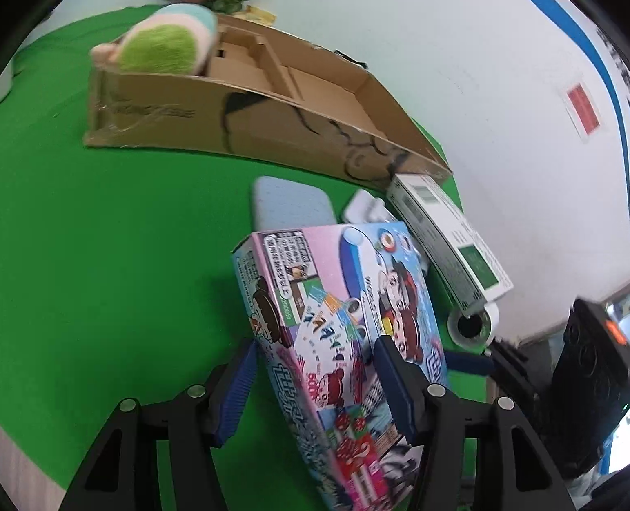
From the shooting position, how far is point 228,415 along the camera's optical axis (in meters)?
0.069

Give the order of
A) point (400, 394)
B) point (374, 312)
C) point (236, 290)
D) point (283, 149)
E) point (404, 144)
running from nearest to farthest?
1. point (400, 394)
2. point (374, 312)
3. point (236, 290)
4. point (283, 149)
5. point (404, 144)

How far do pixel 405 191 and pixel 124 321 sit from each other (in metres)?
0.275

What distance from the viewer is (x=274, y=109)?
0.173 metres

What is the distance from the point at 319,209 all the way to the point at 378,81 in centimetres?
41.6

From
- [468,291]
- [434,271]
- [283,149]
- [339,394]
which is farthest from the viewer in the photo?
[434,271]

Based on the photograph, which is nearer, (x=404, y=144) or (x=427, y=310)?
(x=427, y=310)

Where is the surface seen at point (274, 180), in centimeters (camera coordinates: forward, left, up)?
(20.8, 3.4, 6.5)

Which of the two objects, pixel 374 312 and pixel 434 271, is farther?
pixel 434 271

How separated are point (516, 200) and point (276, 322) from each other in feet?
4.235

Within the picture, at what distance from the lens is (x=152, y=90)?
0.120 metres

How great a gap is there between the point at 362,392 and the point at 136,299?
13.4 cm

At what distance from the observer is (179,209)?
0.158 m

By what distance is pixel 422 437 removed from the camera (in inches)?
2.20

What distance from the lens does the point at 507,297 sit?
130.1 centimetres

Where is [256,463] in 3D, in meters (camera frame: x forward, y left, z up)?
(0.104, 0.034, -0.118)

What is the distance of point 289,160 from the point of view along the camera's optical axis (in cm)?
23.0

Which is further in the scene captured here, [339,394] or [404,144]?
[404,144]

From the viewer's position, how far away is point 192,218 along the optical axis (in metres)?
0.160

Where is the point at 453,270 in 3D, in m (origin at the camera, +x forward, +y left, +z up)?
(0.207, -0.128, -0.012)

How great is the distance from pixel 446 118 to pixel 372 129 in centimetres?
66.2

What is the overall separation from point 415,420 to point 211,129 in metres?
0.221

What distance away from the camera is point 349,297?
12.3 centimetres
